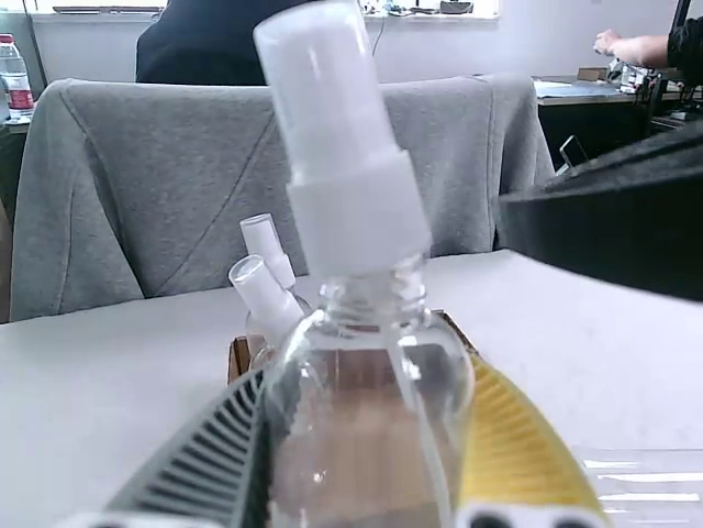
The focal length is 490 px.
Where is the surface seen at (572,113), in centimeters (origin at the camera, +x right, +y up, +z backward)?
(83.2, 58.5, -189.6)

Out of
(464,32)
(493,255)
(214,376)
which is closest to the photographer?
(214,376)

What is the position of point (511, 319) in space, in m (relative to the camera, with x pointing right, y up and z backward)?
(0.149, -0.049, -0.469)

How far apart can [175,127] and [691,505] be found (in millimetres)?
499

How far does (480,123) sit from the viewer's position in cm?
53.1

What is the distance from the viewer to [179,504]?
0.080 metres

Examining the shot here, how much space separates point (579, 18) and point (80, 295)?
9.248 feet

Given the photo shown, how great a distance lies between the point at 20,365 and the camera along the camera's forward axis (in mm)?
453

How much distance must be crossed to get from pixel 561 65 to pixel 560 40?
0.406ft

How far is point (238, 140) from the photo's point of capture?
49.7cm

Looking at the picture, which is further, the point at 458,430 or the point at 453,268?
the point at 453,268

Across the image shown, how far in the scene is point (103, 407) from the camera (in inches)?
15.61

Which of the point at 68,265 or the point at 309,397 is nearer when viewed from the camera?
the point at 309,397

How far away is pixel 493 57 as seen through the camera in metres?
2.546

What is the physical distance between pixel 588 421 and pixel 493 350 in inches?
3.84

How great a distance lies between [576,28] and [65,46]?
2.441 m

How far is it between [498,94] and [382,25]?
2.108 metres

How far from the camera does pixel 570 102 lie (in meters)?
1.855

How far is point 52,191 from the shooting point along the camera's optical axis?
1.547 ft

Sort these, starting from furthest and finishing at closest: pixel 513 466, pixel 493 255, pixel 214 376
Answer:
pixel 493 255, pixel 214 376, pixel 513 466

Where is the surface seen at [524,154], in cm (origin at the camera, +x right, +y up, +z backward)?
(19.2, 12.7, -56.0)

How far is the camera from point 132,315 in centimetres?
52.2
